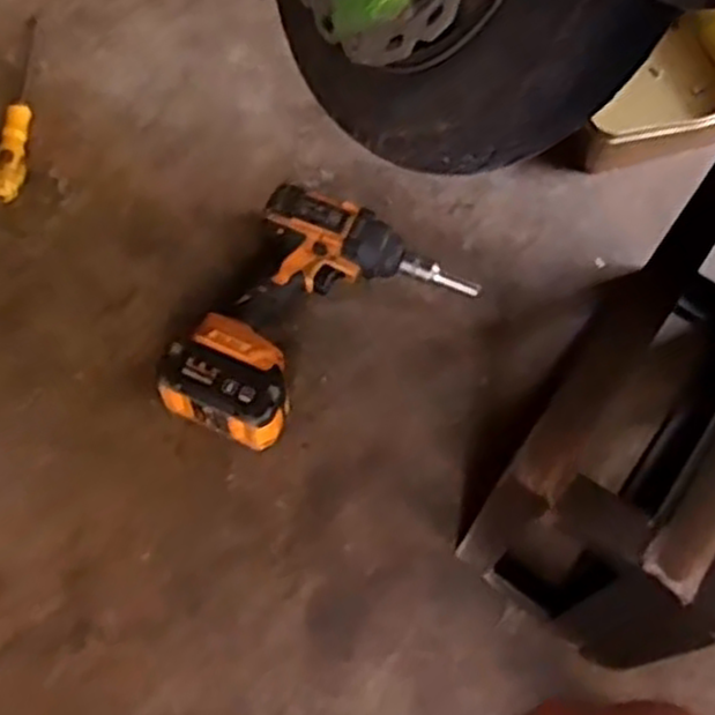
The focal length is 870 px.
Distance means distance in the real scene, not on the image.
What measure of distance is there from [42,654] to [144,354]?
0.884ft

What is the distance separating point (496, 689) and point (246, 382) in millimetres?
315

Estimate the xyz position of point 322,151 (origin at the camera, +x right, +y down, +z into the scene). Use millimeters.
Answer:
(-37, -219, 907)

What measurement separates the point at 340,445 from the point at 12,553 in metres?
0.295

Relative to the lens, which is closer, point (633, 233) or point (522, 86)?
point (522, 86)

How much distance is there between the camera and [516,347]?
0.842 m

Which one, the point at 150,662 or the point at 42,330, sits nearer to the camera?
the point at 150,662

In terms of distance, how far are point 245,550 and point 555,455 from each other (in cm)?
33.6

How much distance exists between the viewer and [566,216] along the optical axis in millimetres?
878

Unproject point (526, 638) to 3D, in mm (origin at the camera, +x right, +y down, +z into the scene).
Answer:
(136, 225, 726)

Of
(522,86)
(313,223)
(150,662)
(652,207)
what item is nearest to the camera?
(522,86)

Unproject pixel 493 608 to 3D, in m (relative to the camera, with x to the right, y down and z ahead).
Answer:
(0.112, 0.203, 0.732)

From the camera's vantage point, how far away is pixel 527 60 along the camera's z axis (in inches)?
18.00

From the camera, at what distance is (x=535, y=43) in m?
0.454

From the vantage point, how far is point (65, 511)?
771mm

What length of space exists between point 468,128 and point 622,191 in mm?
436

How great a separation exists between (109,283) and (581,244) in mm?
477

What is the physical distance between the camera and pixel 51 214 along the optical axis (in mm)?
883

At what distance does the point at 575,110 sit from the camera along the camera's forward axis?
0.483 m

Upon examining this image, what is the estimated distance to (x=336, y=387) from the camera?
2.610 feet

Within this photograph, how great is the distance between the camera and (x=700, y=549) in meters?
0.507

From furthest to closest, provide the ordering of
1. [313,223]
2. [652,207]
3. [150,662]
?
[652,207] > [313,223] > [150,662]
